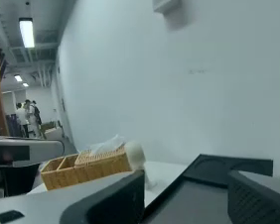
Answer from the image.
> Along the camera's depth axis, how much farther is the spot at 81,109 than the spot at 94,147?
about 1.442 metres
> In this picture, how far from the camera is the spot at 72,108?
about 2.676 metres
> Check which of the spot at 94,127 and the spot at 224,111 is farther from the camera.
the spot at 94,127
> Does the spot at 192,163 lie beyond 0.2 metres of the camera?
yep
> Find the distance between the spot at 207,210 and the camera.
about 0.228 metres
